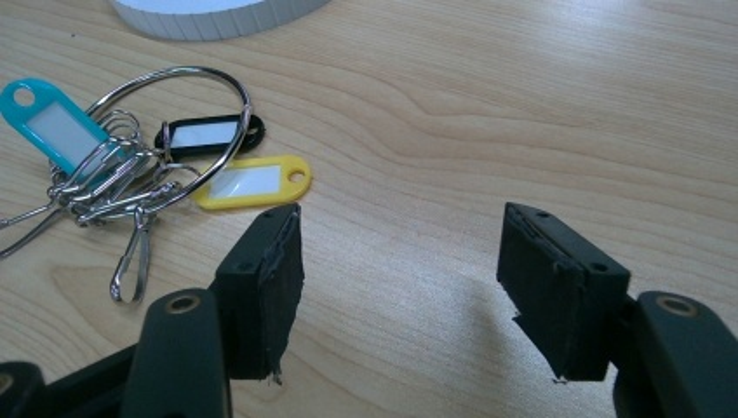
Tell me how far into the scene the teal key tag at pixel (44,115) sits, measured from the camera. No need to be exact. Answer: 146 mm
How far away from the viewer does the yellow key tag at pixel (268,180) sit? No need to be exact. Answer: 151 mm
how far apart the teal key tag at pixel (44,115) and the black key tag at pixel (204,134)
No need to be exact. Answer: 58 mm
